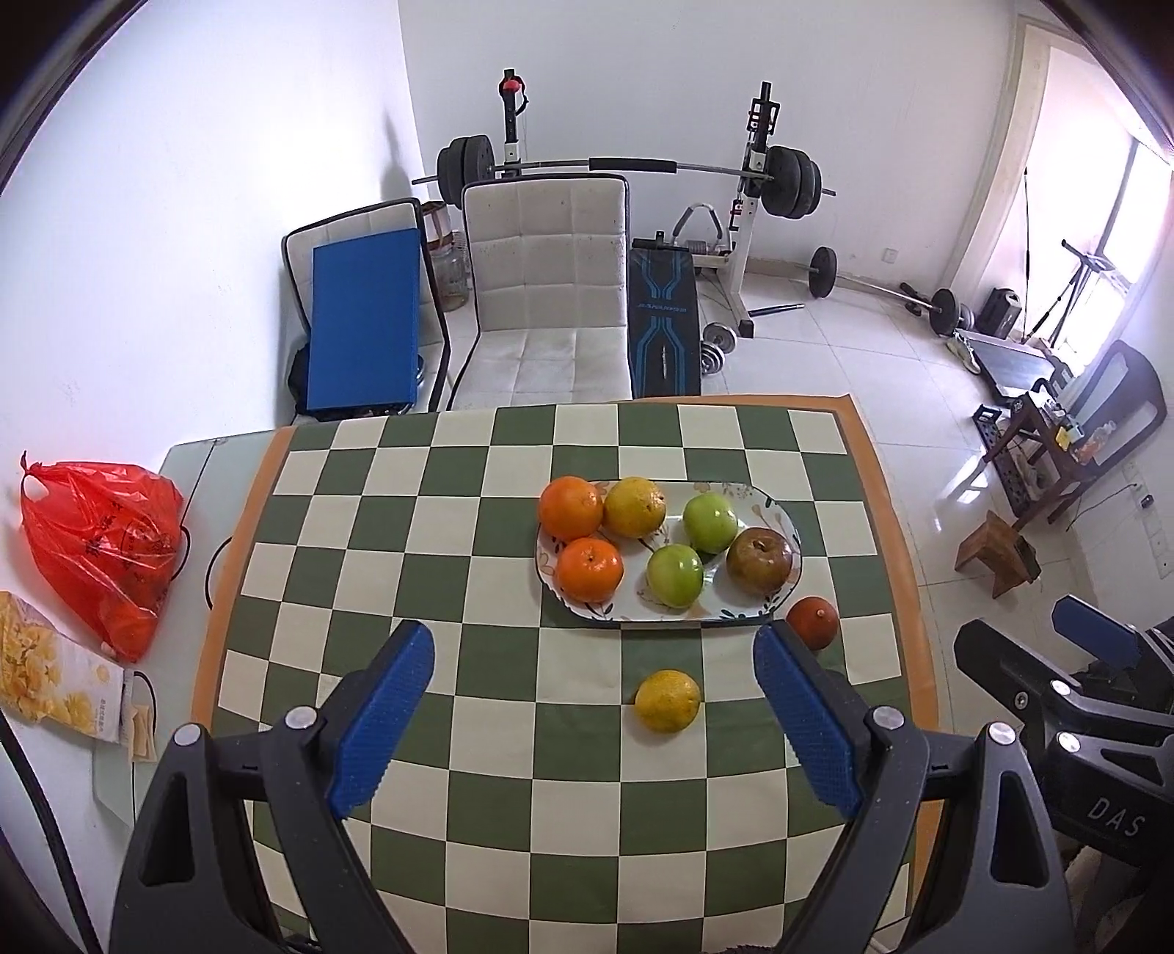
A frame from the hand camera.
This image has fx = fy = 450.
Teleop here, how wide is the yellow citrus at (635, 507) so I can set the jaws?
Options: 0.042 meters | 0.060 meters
0.060 meters
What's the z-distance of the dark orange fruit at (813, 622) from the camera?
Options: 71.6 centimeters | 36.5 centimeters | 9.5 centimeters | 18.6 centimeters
36.5 centimeters
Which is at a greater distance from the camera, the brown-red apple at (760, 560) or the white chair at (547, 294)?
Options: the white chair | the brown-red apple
the white chair
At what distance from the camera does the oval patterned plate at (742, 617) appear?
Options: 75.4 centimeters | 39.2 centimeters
39.2 centimeters
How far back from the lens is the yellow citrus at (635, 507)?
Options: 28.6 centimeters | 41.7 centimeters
41.7 centimeters
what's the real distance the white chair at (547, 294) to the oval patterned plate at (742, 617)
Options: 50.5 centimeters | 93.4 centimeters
93.4 centimeters
